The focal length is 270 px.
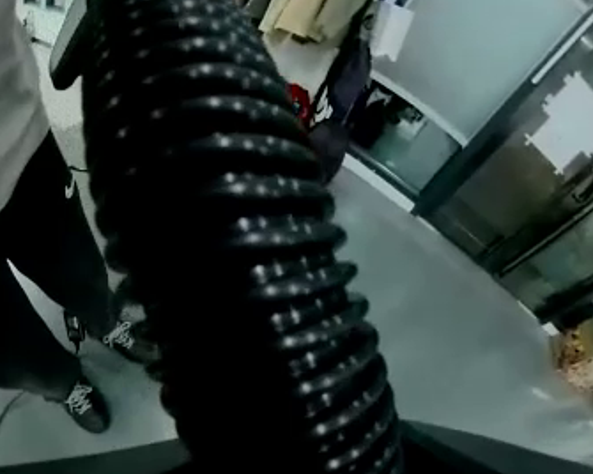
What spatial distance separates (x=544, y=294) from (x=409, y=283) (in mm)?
1568

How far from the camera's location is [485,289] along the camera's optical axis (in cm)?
184.9

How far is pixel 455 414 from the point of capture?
1.022 meters

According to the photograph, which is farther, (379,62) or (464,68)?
(379,62)

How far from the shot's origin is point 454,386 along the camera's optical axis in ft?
3.742

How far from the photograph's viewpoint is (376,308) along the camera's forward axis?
52.45 inches

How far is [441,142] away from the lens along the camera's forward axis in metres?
1.797

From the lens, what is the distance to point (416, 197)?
2.061m

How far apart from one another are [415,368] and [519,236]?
1509 mm

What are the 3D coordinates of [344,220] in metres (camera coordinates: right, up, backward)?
(0.304, 0.113, -1.724)

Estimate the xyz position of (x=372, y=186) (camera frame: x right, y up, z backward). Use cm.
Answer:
(60.7, 42.3, -214.3)

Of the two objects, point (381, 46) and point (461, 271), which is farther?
point (461, 271)

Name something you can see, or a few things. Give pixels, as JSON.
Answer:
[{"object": "hose", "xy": [223, 206]}]

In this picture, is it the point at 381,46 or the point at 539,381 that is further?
the point at 539,381

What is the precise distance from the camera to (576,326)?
5.252 ft

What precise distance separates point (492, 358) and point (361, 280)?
110.4 centimetres

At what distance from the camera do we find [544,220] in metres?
1.564

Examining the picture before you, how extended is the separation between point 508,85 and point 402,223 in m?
1.214
